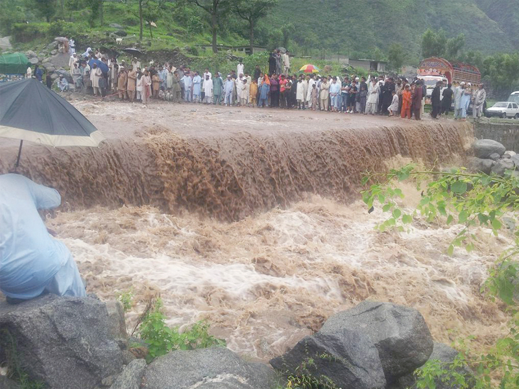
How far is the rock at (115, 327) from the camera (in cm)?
357.6
